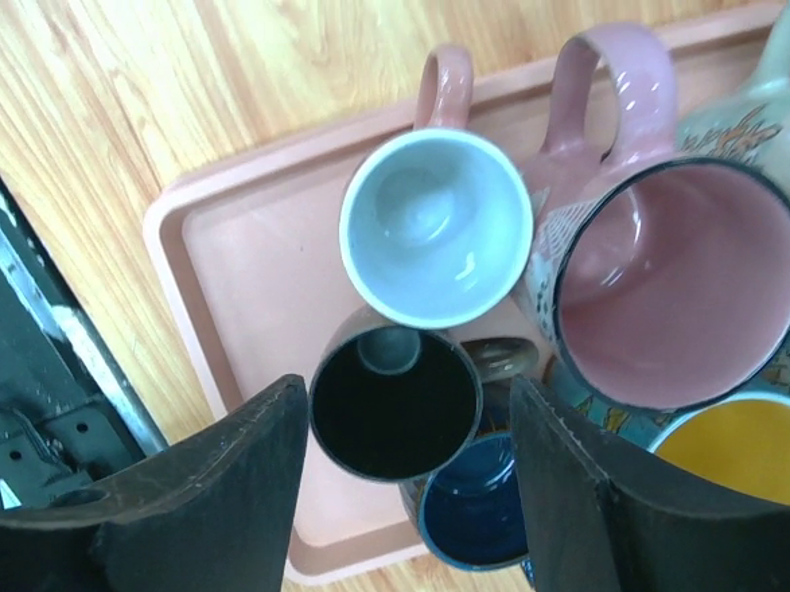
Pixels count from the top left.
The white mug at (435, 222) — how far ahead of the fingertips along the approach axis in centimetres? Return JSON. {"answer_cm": 13.4}
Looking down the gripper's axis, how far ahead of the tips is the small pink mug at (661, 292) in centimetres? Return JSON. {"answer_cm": 9.4}
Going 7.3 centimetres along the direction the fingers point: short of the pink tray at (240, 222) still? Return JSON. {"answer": true}
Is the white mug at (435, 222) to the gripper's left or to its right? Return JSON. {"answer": "right"}
